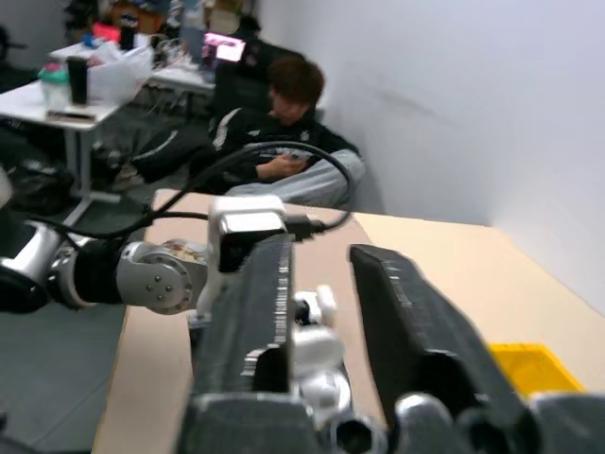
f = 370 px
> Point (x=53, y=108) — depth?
Point (x=53, y=108) is at a depth of 140.4 cm.
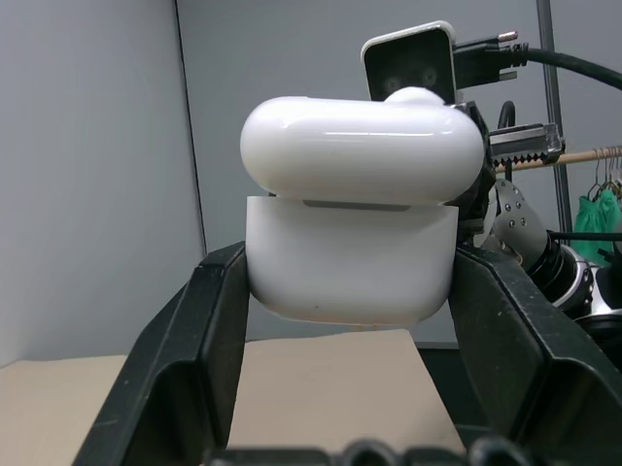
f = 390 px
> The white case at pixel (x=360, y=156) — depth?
The white case at pixel (x=360, y=156) is at a depth of 7.5 cm.
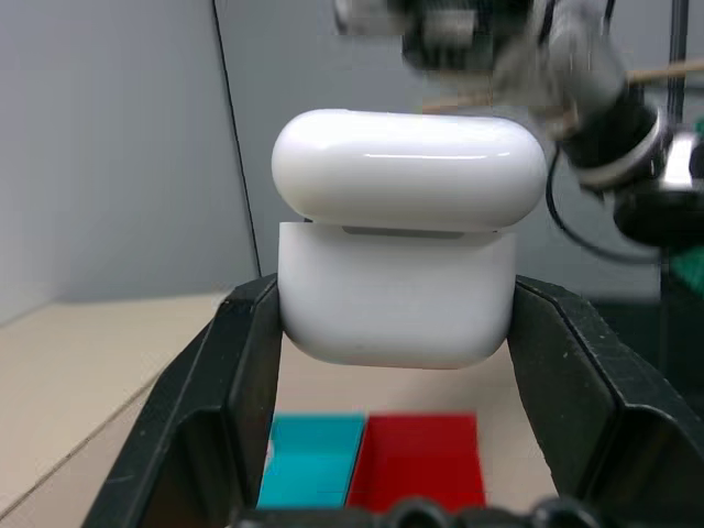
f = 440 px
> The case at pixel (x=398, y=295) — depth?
The case at pixel (x=398, y=295) is at a depth of 8.8 cm.
